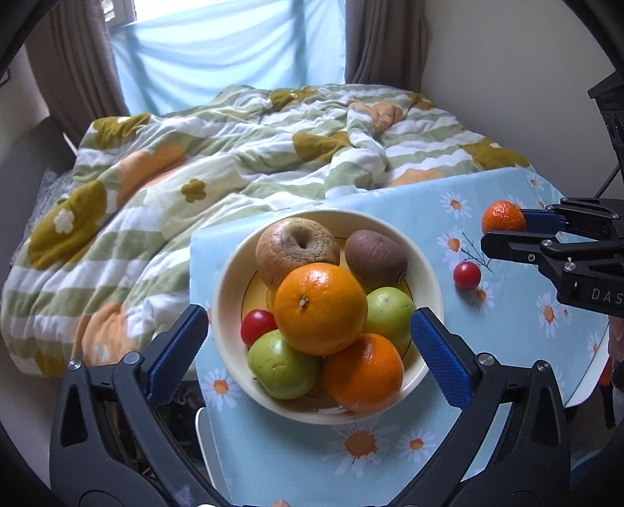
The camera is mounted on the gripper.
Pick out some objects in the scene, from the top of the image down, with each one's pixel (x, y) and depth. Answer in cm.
1. orange fruit: [501, 215]; 12.3 cm
2. brown apple: [288, 244]; 18.3 cm
3. brown kiwi: [376, 260]; 20.5 cm
4. red cherry tomato: [467, 275]; 21.0 cm
5. cream bowl: [239, 289]; 21.8 cm
6. orange fruit: [319, 309]; 12.5 cm
7. green fruit: [390, 310]; 16.4 cm
8. red cherry tomato: [257, 323]; 18.3 cm
9. green fruit: [285, 372]; 13.7 cm
10. orange fruit: [367, 376]; 12.4 cm

